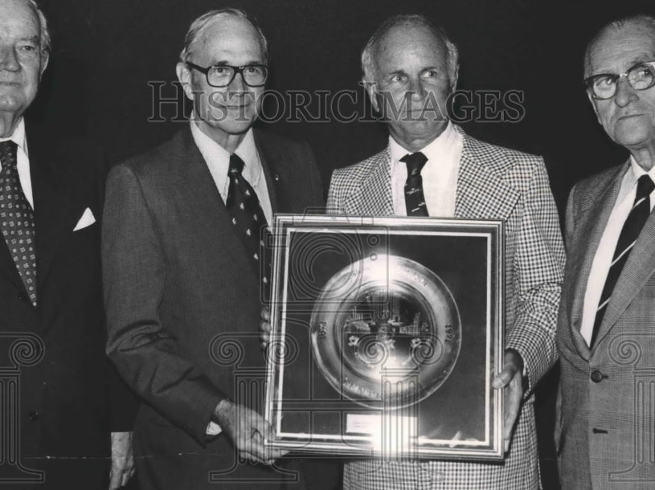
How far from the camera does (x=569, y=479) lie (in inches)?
83.9

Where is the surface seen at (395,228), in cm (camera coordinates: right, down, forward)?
(18, -4, 203)

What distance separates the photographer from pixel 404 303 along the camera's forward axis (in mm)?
2043

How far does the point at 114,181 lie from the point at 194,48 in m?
0.46

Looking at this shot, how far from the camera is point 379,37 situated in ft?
7.39

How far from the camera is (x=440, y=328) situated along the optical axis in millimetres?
2015

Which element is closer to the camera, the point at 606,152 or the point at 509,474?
the point at 509,474

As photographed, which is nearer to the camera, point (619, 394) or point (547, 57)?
point (619, 394)

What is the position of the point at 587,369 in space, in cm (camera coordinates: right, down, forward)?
(70, 34, 206)

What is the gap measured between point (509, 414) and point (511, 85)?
3.49ft

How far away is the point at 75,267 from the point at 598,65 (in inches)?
64.6

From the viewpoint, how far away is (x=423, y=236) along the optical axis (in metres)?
2.03

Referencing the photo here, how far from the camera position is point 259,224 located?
219 centimetres

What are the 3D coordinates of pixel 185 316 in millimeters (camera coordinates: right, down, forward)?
(-397, 201, 2120)

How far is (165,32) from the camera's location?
2361 millimetres

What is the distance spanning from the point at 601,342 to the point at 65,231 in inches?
60.4

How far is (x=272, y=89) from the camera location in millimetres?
2379

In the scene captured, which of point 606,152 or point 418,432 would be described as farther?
point 606,152

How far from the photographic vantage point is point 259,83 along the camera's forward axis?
2203mm

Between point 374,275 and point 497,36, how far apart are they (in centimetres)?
94

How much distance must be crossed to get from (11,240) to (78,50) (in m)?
0.62
